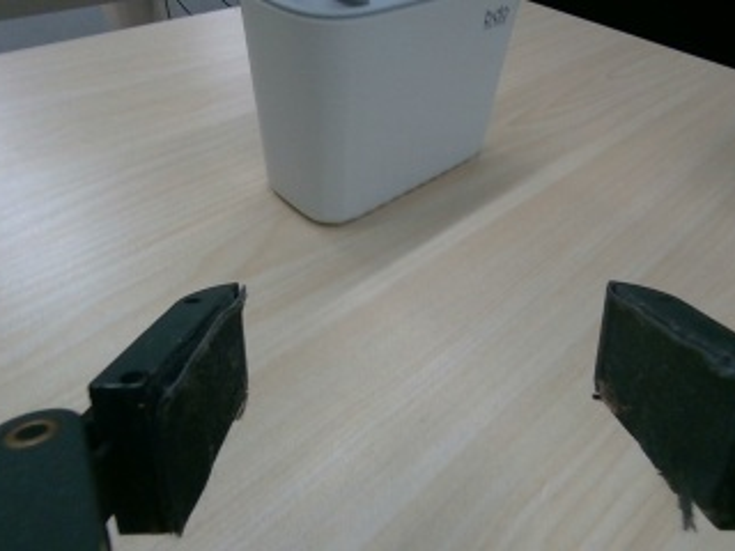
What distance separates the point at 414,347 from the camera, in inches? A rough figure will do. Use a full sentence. The point at 414,347 sits 9 inches from the camera.
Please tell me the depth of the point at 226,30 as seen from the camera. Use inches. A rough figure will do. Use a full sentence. The point at 226,30 sits 19 inches from the camera.
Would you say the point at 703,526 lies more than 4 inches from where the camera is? Yes.
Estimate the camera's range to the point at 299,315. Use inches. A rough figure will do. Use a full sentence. The scene depth at the point at 299,315 is 9 inches.
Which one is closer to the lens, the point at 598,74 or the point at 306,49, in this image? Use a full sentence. Out of the point at 598,74 and the point at 306,49, closest to the camera is the point at 306,49.
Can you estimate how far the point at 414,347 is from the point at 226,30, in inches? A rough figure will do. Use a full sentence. The Euclidean distance from the point at 226,30 to the point at 414,347 measures 16 inches.
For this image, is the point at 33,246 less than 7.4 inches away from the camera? No.
